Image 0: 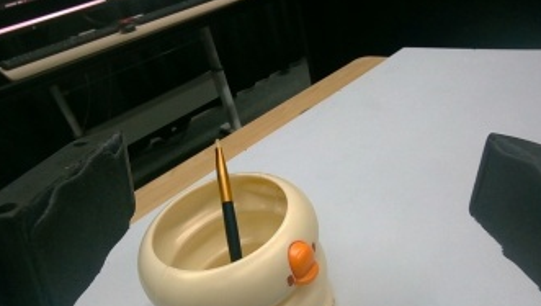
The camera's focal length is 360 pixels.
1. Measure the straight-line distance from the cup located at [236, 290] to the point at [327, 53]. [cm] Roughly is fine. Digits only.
149
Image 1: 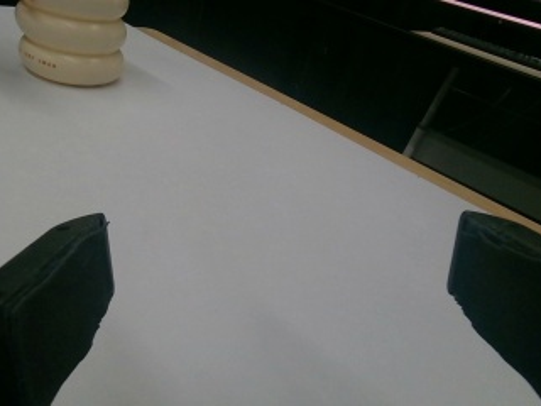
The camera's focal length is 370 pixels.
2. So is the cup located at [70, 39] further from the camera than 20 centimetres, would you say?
yes
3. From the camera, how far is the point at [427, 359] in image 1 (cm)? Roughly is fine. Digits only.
22
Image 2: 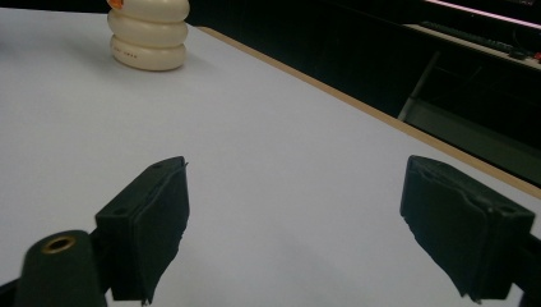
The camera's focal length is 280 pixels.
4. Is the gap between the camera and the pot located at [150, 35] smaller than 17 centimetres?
no
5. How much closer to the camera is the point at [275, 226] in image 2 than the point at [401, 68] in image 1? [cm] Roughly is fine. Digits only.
139
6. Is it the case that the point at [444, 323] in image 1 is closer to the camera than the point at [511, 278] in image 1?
no
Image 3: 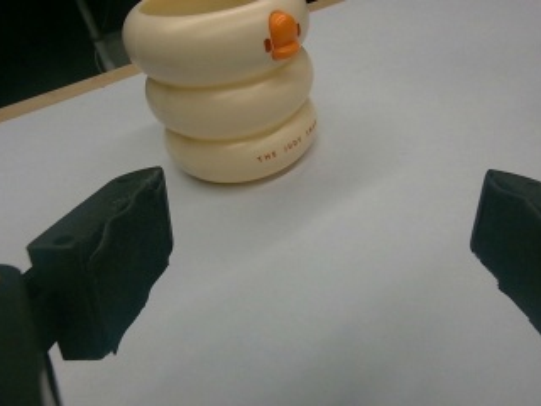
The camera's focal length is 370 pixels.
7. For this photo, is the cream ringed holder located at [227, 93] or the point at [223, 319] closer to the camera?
point at [223, 319]
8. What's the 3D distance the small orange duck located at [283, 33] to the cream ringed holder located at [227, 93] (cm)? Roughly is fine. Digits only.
4
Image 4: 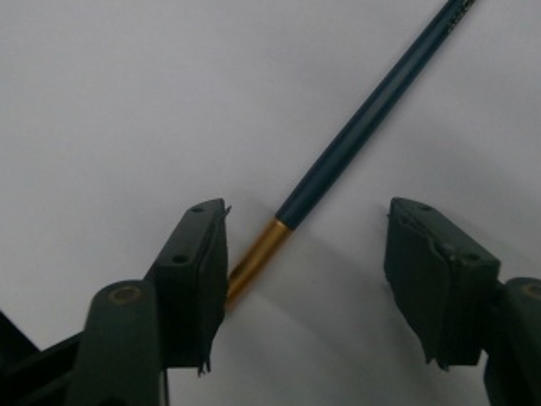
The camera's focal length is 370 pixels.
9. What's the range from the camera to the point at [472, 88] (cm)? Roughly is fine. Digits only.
11
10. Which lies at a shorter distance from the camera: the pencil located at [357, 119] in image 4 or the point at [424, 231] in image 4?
point at [424, 231] in image 4
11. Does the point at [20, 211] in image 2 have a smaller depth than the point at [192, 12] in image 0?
yes
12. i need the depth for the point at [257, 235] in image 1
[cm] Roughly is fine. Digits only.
26
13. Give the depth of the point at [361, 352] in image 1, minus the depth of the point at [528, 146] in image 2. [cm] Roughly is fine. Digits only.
-118
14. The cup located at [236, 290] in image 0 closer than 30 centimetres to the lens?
yes
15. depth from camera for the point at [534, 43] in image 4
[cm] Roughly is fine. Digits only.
10
